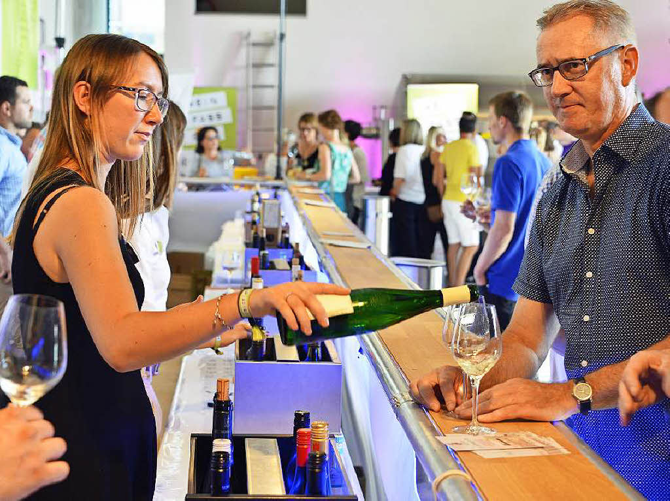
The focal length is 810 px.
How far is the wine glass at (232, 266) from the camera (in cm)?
451.2
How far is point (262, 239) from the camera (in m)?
3.924
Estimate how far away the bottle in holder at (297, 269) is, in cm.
300.0
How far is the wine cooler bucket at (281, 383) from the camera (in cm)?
185.8
